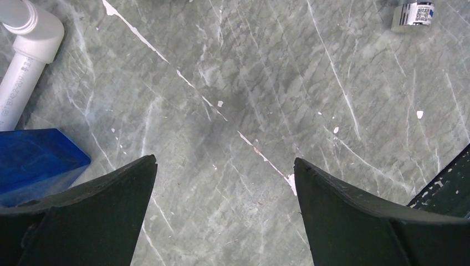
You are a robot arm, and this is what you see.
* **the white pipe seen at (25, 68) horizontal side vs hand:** left
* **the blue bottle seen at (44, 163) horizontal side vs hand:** left
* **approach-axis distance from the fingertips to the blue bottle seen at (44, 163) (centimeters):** 3.5
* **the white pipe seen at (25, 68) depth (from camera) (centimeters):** 24.3
